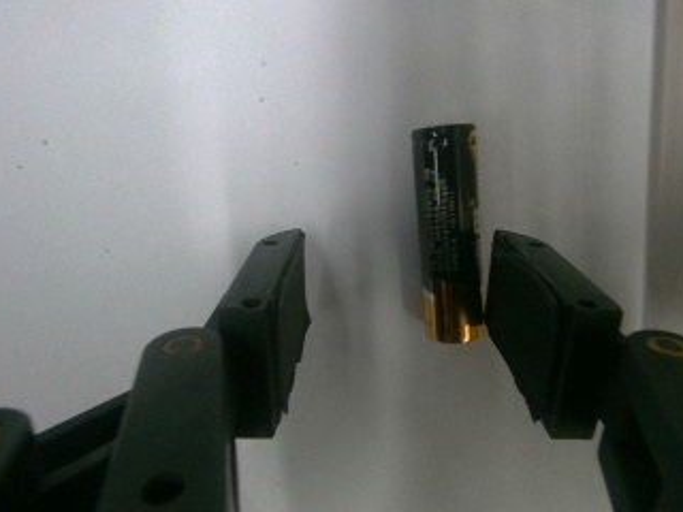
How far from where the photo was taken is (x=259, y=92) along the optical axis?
0.104 meters

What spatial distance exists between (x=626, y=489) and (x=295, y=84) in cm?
9.6

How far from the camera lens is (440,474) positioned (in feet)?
0.421

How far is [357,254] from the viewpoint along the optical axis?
0.371ft

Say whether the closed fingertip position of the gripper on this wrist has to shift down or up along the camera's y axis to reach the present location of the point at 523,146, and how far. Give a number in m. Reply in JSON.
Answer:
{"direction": "up", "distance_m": 0.034}

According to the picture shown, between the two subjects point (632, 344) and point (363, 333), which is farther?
point (363, 333)

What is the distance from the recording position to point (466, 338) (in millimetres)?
104

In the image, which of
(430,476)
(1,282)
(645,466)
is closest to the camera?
(645,466)

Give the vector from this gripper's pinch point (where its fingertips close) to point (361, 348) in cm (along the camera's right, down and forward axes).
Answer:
(-0.8, 1.7, 0.6)

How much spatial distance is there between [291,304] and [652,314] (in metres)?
0.105

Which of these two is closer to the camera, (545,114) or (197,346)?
(197,346)

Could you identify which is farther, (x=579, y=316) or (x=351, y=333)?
(x=351, y=333)

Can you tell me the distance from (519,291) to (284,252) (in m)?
0.043

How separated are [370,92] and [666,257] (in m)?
0.092

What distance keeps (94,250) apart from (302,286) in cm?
5.1

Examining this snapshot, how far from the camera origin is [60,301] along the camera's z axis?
108 millimetres

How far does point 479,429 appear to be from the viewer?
0.127 m

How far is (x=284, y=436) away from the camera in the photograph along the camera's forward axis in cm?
12.1

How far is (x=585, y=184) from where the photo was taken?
0.380 ft

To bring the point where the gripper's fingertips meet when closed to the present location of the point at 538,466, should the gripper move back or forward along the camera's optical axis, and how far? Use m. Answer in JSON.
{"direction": "forward", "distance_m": 0.019}

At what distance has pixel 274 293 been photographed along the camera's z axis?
0.073m

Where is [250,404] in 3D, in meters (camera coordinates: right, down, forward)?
(-0.014, 0.023, 0.071)

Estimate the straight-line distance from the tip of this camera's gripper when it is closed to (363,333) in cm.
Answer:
1.6

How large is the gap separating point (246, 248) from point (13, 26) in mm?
65

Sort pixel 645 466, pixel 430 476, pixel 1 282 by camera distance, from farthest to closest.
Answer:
pixel 430 476 > pixel 1 282 > pixel 645 466

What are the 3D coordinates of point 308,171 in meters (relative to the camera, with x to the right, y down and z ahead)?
(-0.008, -0.020, 0.108)

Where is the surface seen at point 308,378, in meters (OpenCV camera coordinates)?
(-0.008, 0.031, 0.118)
